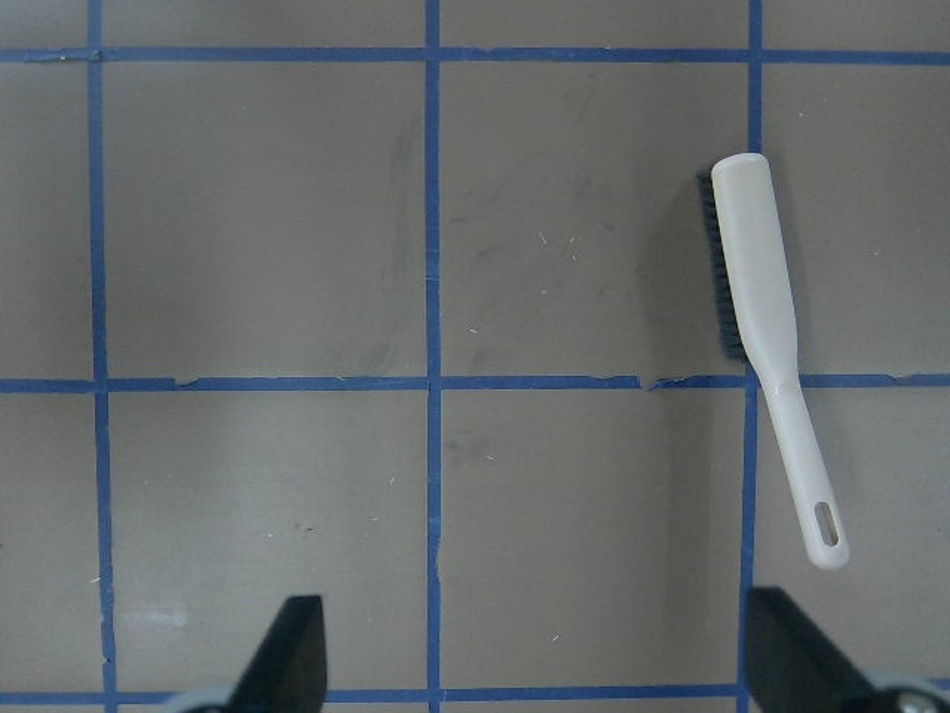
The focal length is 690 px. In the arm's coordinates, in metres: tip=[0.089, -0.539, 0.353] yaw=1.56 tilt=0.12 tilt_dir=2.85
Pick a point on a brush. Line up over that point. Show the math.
Brush: pixel (753, 290)
Where the gripper would land: (484, 441)
Error right in the picture ≈ 0.180 m
Error up in the picture ≈ 0.102 m
Picture right, in the arm's axes = (cos(yaw), sin(yaw)) = (cos(1.56), sin(1.56)) = (0.011, 1.000)
Picture up, in the arm's axes = (-sin(yaw), cos(yaw)) = (-1.000, 0.011)
Move = error right × picture right + error up × picture up = 0.180 × (0.011, 1.000) + 0.102 × (-1.000, 0.011) = (-0.100, 0.181) m
New position = tip + move = (0.089, -0.539) + (-0.100, 0.181) = (-0.011, -0.358) m
Distance to move = √((-0.100)² + 0.181²) = 0.207 m
Lined up to begin with (within 0.02 m)? 0.207 ≥ 0.02, so no
